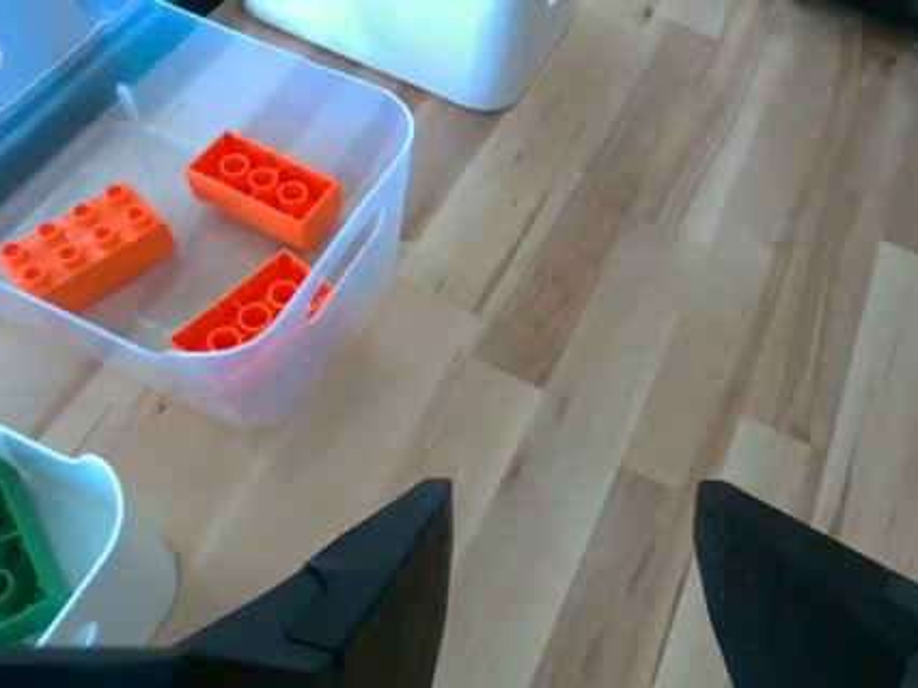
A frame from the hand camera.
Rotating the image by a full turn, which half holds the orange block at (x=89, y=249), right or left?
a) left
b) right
a
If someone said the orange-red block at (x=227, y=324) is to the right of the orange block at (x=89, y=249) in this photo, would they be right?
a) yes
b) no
a
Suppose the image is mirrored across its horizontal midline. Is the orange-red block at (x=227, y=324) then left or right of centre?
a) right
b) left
b
